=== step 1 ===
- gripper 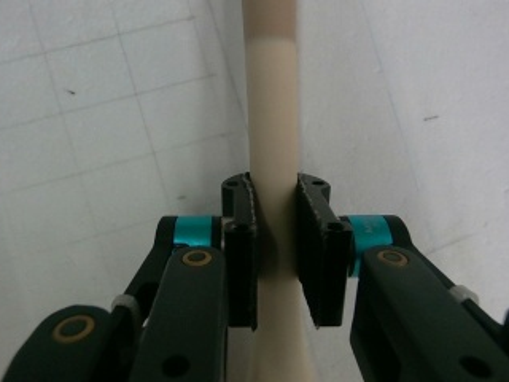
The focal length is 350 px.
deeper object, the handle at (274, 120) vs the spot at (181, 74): the spot at (181, 74)
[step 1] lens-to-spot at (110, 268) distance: 4.1 in
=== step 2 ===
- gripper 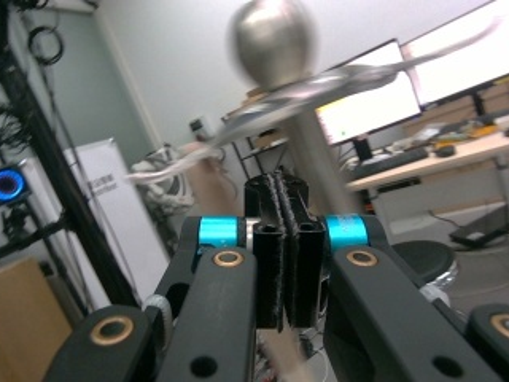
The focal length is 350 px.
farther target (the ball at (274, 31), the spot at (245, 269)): the ball at (274, 31)
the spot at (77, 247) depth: 57.5 in
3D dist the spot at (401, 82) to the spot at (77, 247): 63.4 in
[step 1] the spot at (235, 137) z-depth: 4.3 in
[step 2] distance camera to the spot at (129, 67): 134.9 in
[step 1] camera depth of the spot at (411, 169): 4.6 in
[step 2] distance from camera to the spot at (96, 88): 125.4 in
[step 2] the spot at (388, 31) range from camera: 94.5 in
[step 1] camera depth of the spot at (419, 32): 4.6 in
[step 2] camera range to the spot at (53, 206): 56.4 in
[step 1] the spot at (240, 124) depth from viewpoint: 4.3 in
